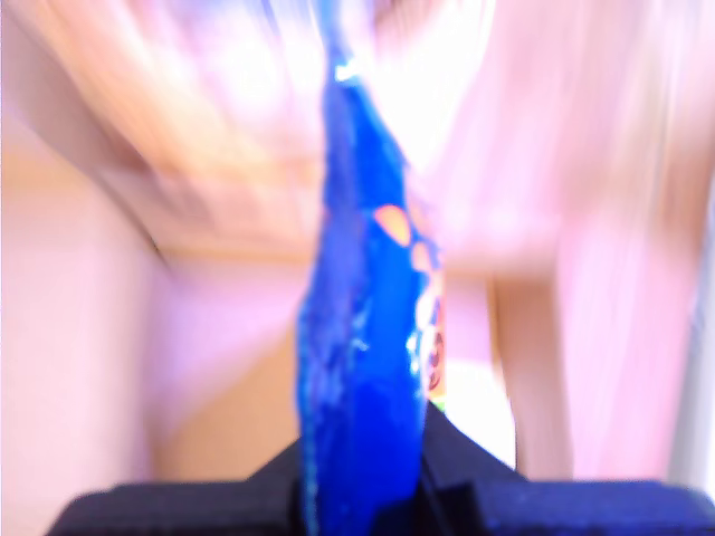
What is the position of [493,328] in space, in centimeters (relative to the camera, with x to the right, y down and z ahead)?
(7.2, 3.1, 28.3)

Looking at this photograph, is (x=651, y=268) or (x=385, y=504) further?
(x=651, y=268)

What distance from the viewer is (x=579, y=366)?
295mm

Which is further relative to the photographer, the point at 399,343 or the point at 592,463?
the point at 592,463

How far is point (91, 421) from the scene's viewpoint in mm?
212

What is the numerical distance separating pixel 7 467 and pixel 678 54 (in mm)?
456

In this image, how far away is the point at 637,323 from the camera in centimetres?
31.2

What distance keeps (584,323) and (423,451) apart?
245 millimetres

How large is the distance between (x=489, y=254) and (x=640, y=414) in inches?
5.28

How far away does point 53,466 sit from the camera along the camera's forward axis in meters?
0.205

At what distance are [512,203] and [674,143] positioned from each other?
0.446ft

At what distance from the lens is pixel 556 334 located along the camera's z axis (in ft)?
0.963

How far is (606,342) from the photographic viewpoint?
303 mm

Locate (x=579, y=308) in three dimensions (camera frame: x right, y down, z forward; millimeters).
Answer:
(127, 21, 301)

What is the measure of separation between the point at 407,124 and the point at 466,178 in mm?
46

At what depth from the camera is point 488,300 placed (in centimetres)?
28.5

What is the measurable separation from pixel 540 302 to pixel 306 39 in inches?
7.69

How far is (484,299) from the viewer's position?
0.932 ft

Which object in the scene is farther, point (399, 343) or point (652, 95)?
point (652, 95)

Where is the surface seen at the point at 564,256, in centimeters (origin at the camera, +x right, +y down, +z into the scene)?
(11.9, -1.1, 30.3)

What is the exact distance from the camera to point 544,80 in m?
0.316
